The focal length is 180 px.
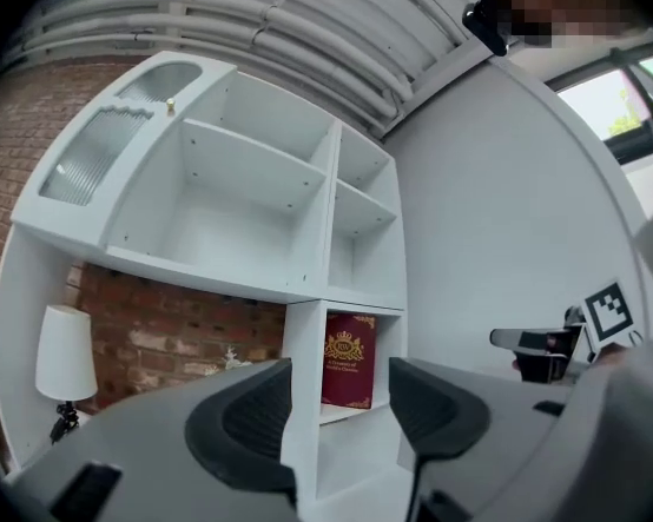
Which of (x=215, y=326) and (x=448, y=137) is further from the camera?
(x=448, y=137)

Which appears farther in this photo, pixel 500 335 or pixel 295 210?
pixel 295 210

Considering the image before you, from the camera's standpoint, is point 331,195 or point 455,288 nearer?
point 331,195

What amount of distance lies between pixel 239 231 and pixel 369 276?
1.547 feet

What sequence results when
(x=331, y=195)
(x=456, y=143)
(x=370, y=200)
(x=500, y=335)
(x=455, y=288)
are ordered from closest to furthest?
(x=500, y=335), (x=331, y=195), (x=370, y=200), (x=455, y=288), (x=456, y=143)

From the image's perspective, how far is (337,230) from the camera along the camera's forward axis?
722 mm

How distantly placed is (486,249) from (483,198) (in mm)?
250

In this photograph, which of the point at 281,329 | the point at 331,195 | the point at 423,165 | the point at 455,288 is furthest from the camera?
the point at 423,165

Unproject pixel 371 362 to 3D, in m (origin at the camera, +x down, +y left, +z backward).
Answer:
(0.230, -0.100, -0.358)

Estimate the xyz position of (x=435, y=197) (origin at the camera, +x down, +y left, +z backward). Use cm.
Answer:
(-35.9, -59.2, -85.1)

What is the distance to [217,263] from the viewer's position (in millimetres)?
485

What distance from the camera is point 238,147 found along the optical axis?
377 mm

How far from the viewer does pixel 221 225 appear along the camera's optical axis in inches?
20.26

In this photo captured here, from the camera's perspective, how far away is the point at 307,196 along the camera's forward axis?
53.6 cm

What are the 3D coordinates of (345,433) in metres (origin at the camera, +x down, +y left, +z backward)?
(0.629, -0.059, -0.485)

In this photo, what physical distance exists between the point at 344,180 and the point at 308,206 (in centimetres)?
42.0

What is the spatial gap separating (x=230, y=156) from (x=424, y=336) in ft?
3.269

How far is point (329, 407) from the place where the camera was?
1.100 ft

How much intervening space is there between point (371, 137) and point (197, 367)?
1775 millimetres

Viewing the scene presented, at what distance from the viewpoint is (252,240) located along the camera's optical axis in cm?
55.6

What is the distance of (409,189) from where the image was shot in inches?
40.18

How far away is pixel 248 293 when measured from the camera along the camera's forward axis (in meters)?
0.398

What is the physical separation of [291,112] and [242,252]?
52.8 centimetres
